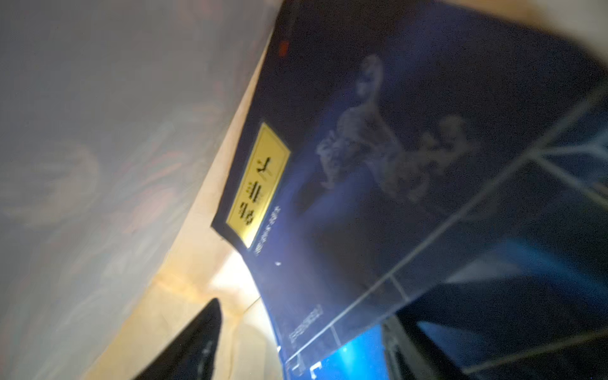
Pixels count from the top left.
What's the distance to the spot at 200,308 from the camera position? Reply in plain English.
From the viewpoint of this photo, the spot at 200,308 is 220 mm away.
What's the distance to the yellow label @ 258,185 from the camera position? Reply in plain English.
From the viewpoint of this photo, the yellow label @ 258,185 is 127 mm away.
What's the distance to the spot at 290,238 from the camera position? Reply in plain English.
From the viewpoint of this photo, the spot at 290,238 is 114 mm away.
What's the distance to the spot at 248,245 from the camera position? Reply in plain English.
From the viewpoint of this photo, the spot at 248,245 is 144 mm away.
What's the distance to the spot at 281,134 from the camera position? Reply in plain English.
From the viewpoint of this photo, the spot at 281,134 is 109 mm away.
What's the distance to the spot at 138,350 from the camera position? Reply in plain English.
From the viewpoint of this photo, the spot at 138,350 is 175 mm away.
